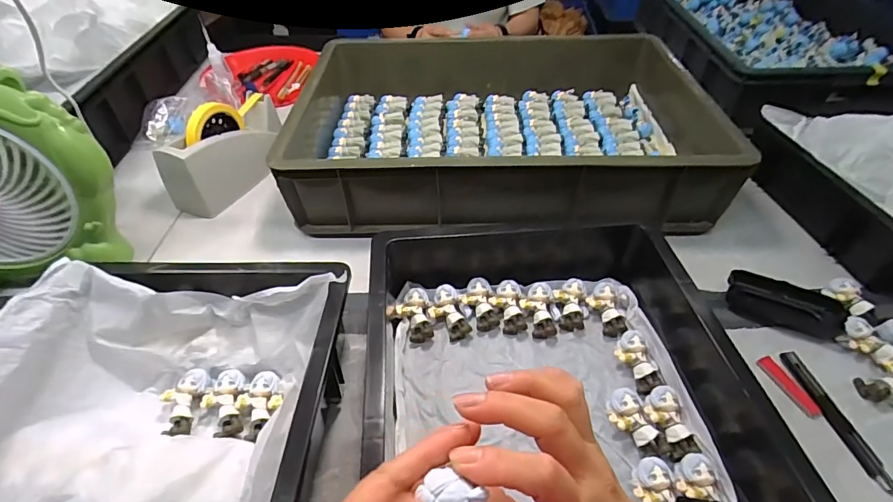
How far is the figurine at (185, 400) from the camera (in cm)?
42.4
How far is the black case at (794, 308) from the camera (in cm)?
51.4
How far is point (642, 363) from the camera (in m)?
0.443
